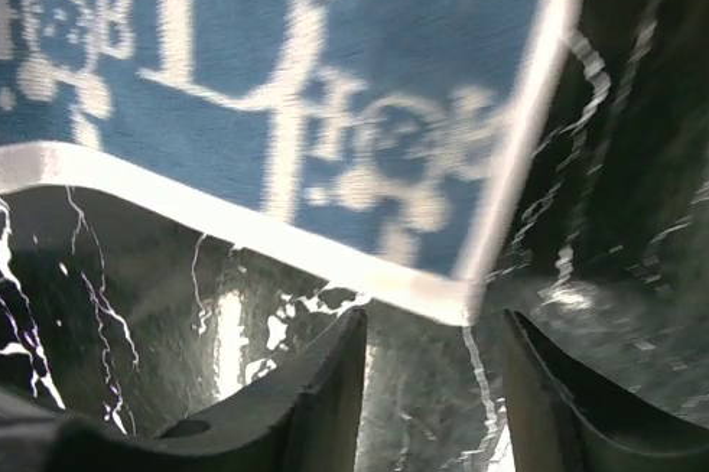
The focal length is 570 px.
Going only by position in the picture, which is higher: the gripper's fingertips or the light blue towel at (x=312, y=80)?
the light blue towel at (x=312, y=80)
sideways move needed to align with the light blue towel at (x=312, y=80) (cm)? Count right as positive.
-3.2
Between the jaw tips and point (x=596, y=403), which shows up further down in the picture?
point (x=596, y=403)
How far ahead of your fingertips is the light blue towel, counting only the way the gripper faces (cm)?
5.3
